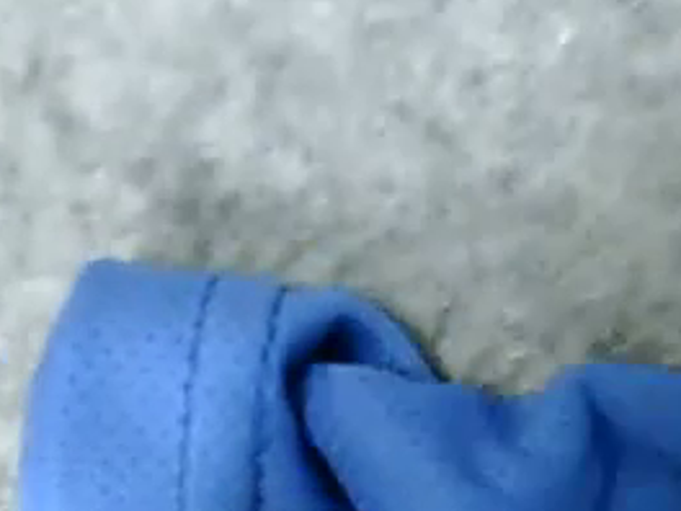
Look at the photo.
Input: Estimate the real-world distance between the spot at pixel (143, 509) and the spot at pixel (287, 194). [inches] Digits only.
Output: 1.2
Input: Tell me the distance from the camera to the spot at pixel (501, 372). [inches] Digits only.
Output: 4.2
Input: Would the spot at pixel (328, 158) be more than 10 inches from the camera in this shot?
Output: No.
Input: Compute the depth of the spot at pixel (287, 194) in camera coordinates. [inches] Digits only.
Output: 4.1
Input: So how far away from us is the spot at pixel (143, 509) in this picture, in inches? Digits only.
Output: 4.1
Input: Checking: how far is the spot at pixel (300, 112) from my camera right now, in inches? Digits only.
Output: 4.0
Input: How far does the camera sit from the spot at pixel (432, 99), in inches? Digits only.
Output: 4.0
